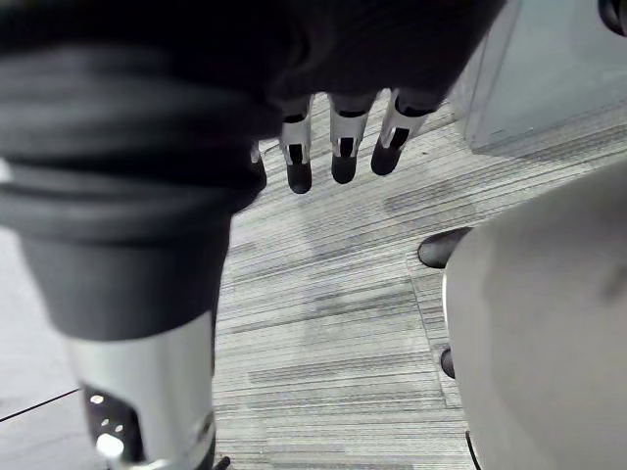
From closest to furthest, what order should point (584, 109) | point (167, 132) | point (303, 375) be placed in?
point (167, 132)
point (584, 109)
point (303, 375)

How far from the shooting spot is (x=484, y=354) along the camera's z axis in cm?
16.2

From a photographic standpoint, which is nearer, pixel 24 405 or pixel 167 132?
pixel 167 132

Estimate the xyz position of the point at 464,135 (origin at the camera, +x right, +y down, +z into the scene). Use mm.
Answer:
(311, -214, 579)

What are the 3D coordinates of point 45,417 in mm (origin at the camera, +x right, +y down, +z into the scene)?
(-711, 472, 808)

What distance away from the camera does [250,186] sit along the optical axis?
61mm

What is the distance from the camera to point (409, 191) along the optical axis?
62.2cm

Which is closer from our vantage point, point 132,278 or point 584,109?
point 132,278

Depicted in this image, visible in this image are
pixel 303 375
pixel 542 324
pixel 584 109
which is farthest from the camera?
pixel 303 375

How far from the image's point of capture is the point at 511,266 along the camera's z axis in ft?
0.500

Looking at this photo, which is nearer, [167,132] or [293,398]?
[167,132]

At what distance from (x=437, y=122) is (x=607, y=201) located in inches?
21.42

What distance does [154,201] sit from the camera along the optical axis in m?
0.048

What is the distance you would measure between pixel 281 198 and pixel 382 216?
25.3cm

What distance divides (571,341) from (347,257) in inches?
21.67

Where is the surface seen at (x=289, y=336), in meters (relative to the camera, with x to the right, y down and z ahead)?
(-0.038, 0.222, 0.730)

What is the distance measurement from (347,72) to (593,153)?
2.162 feet

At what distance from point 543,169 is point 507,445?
1.812 feet

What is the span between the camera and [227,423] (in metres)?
0.801

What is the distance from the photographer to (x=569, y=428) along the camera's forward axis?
12.5 cm

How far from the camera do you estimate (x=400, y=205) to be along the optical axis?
2.068 ft

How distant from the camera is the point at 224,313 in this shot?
2.652 feet
